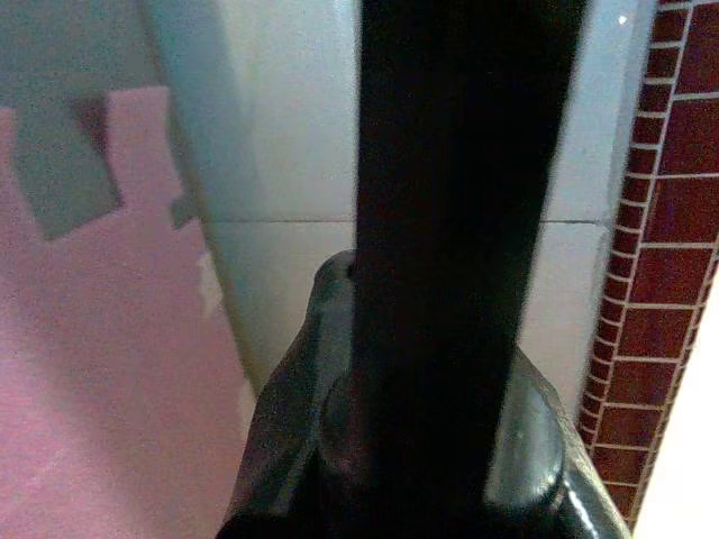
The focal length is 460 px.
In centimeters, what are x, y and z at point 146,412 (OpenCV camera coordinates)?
(-11.3, 7.7, 24.2)

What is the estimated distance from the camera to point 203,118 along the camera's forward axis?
1.146 ft

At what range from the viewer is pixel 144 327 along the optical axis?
0.243 m

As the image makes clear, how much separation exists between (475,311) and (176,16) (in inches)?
13.77

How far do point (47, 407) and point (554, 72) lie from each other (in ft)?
0.701

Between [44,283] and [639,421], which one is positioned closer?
[44,283]

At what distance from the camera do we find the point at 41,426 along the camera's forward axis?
18.1 centimetres

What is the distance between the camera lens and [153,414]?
0.247 m

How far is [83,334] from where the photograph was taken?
0.202 meters

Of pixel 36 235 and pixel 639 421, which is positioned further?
pixel 639 421

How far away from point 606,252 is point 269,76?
27.0cm

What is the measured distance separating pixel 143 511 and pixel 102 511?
0.030m

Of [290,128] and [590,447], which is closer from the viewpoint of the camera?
[290,128]

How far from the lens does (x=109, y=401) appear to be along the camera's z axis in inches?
8.48

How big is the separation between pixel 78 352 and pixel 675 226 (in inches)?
13.96

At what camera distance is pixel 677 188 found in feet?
0.957

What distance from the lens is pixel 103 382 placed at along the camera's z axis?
21.3cm

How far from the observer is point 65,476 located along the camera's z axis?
7.53 inches

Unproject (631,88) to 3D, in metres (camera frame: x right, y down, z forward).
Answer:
(0.163, -0.107, 0.274)

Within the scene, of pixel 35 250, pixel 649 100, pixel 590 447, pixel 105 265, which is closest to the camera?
pixel 35 250

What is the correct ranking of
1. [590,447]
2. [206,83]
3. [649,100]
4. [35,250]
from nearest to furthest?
1. [35,250]
2. [649,100]
3. [206,83]
4. [590,447]

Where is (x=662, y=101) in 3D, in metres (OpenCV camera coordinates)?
(0.180, -0.099, 0.272)

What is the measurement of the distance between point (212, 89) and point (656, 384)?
41.2 cm
